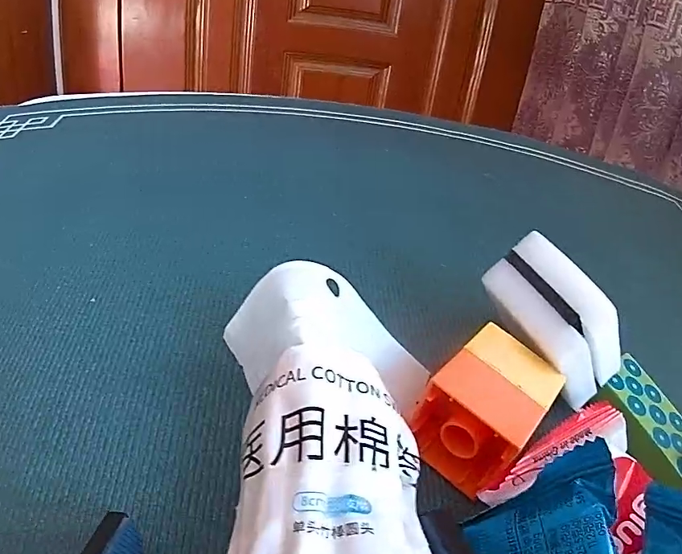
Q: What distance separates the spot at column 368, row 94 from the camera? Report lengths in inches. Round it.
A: Estimated at 34 inches.
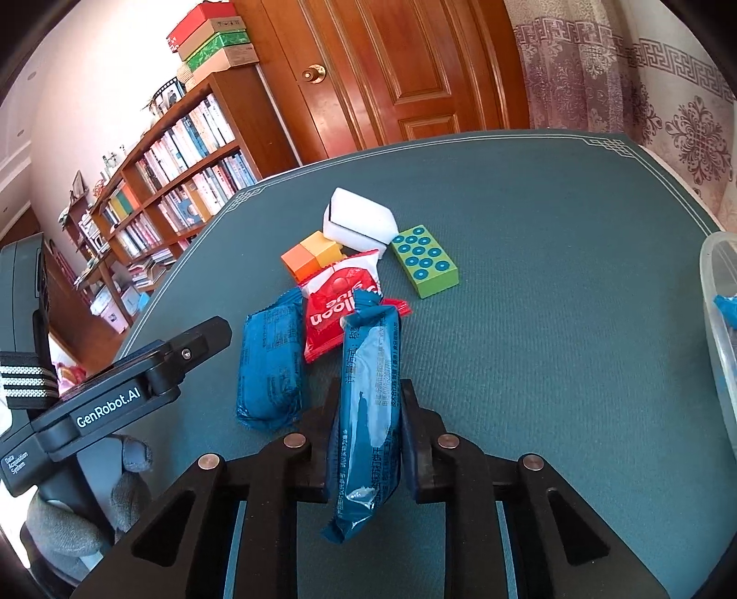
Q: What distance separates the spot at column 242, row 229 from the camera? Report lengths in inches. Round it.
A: Estimated at 15 inches.
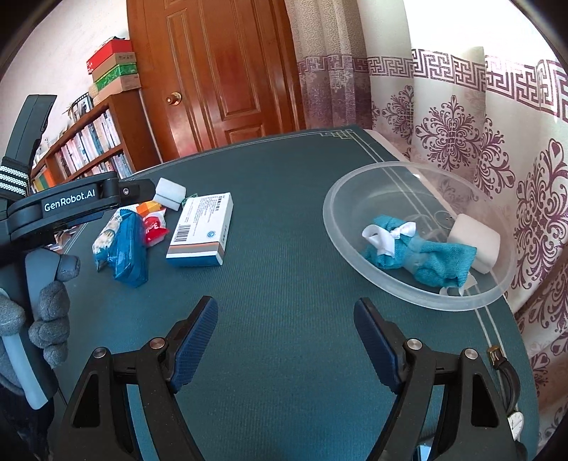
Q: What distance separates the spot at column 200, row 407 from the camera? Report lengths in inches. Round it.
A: Estimated at 5 inches.
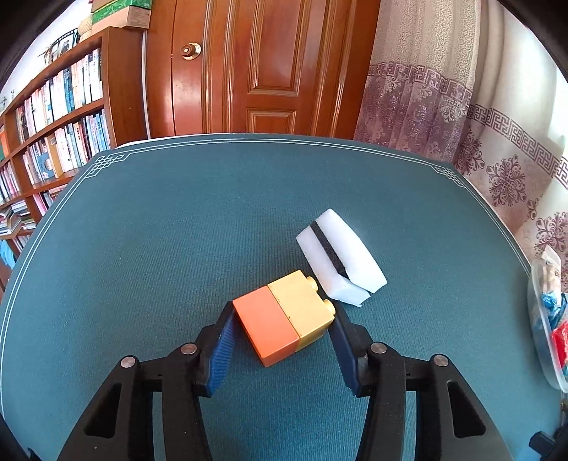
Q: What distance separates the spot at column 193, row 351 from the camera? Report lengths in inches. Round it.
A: Estimated at 3 inches.
